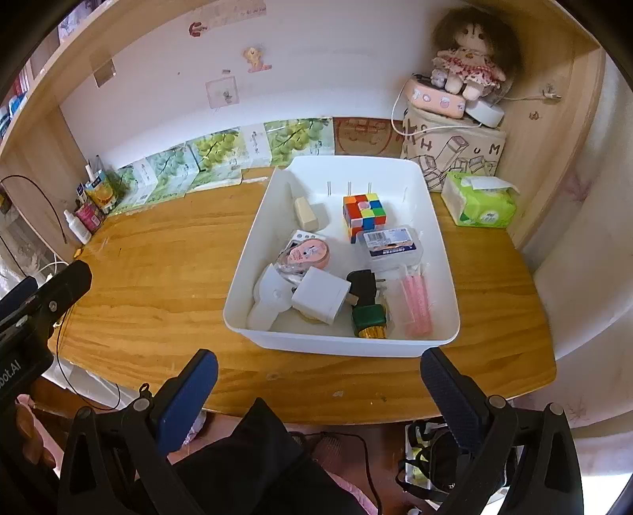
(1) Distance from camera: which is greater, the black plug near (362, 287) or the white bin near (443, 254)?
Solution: the black plug
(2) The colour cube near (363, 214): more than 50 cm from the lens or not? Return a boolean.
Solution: false
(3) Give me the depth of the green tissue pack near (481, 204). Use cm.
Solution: ~34.1 cm
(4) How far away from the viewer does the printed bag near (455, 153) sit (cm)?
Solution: ~36.0 cm
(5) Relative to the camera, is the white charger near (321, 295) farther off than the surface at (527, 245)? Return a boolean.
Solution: false
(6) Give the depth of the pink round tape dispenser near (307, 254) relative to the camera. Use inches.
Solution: ~12.7 in
